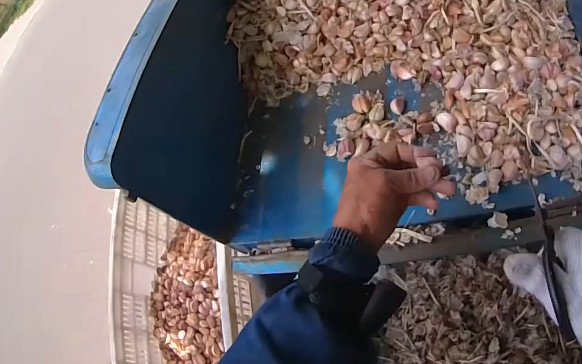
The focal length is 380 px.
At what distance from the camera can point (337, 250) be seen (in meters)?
0.333

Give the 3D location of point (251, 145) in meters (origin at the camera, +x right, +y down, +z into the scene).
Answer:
(-0.074, -0.065, 0.690)

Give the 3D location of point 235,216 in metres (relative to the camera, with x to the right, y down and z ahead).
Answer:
(-0.097, 0.059, 0.642)

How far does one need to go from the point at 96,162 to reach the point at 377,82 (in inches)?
18.02

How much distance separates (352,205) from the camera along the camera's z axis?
35.0 cm

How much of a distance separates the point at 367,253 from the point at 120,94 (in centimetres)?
40.7

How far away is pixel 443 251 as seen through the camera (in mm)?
459

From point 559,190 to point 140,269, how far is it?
37.43 inches

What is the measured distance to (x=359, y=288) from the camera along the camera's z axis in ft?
1.139

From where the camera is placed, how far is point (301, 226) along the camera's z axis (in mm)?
558

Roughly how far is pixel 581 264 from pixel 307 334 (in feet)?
0.764

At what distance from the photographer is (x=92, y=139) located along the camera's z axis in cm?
50.1

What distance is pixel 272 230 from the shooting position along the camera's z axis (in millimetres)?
587

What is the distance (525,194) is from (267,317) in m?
0.347

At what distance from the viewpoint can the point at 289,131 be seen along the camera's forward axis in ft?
2.155

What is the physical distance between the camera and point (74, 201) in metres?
1.497

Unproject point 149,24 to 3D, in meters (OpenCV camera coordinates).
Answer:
(-0.259, -0.255, 0.581)
